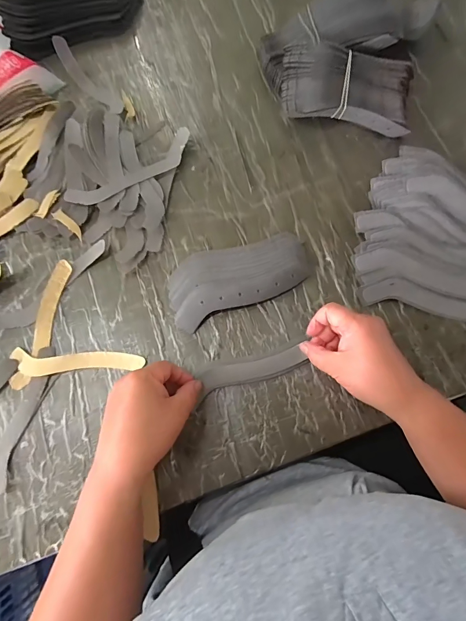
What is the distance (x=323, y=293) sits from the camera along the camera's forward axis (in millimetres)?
406

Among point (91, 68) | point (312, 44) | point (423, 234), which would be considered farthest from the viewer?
point (91, 68)

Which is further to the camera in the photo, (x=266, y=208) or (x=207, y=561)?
(x=266, y=208)

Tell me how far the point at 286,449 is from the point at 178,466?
116 millimetres

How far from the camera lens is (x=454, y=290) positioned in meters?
0.384

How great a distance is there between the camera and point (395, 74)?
1.477 ft

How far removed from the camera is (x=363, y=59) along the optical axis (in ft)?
1.436

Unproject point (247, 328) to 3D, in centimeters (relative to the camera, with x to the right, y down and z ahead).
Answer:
(1.8, 2.1, 39.8)

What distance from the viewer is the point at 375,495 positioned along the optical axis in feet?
0.870

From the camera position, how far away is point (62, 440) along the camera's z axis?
0.374 m

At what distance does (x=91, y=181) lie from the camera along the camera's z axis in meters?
0.447

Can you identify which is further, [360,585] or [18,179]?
[18,179]

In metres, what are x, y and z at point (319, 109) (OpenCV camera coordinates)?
(0.113, -0.263, 0.438)

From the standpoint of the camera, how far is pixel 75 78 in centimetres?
49.0

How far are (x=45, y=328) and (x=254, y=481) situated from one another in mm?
300

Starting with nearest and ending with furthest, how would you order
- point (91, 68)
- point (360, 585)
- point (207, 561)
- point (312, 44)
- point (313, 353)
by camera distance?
point (360, 585) < point (207, 561) < point (313, 353) < point (312, 44) < point (91, 68)

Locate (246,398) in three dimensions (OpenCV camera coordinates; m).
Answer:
(0.015, 0.097, 0.377)

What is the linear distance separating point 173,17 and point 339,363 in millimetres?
582

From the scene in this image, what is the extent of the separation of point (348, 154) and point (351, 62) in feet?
0.367

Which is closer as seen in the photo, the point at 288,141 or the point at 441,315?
the point at 441,315

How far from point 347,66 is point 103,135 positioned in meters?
0.329

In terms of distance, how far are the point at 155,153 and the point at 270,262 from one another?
0.747 ft

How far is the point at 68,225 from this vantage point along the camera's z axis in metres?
0.427
